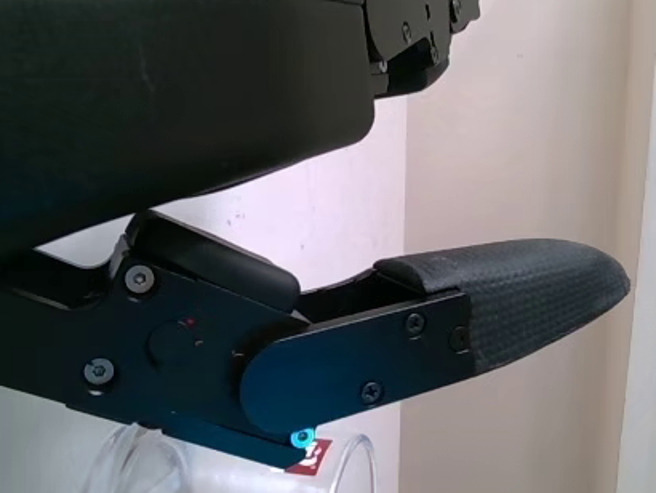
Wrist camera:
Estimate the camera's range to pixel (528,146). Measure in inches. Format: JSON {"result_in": 13.4}
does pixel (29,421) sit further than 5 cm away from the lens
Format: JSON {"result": true}
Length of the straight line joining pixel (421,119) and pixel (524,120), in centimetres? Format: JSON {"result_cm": 5.6}
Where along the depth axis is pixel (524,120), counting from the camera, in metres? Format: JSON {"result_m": 0.340}
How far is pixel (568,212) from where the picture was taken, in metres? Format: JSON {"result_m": 0.337}
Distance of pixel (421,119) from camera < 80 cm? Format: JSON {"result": true}
